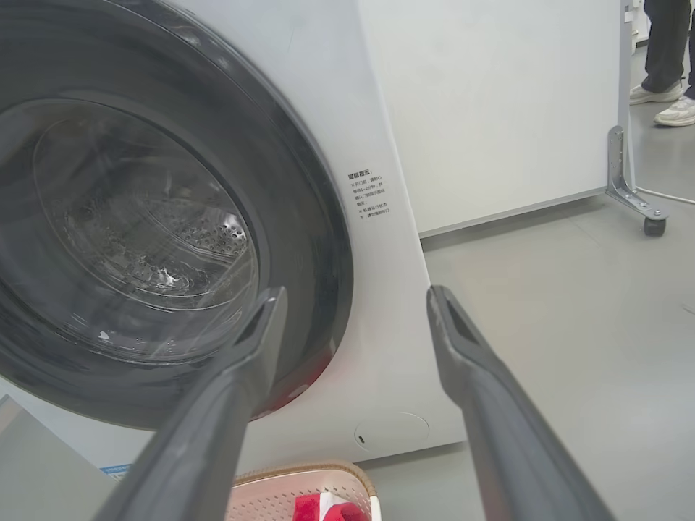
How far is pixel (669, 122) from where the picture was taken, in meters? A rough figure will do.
1.43 m
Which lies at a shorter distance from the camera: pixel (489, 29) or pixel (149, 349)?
pixel (149, 349)
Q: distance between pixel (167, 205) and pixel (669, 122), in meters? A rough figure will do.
1.94 m
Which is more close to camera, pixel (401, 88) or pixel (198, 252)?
pixel (198, 252)
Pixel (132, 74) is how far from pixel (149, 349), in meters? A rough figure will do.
0.33 m
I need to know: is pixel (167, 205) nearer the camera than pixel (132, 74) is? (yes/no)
no
